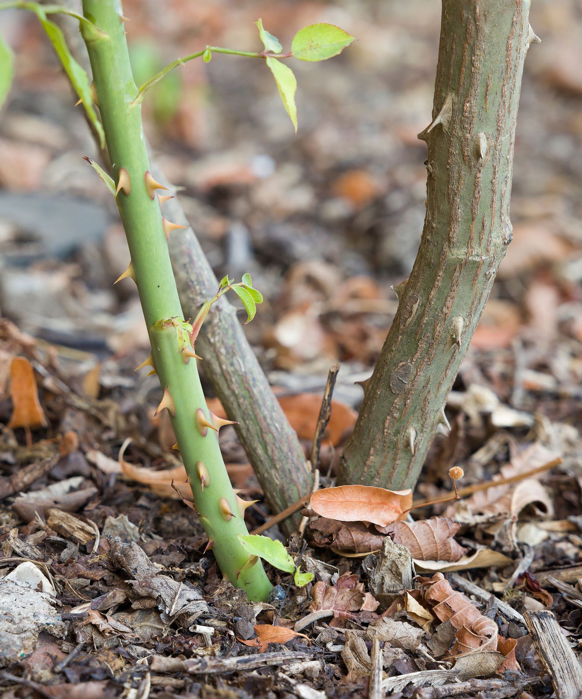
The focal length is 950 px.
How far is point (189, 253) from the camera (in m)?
0.522
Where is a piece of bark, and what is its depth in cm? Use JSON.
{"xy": [223, 663], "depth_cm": 41.9}
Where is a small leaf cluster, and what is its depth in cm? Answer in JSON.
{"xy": [302, 50], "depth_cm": 37.2}
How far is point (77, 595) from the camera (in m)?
0.454
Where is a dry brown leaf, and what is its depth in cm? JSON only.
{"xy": [362, 504], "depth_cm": 48.0}
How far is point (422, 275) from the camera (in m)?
0.449
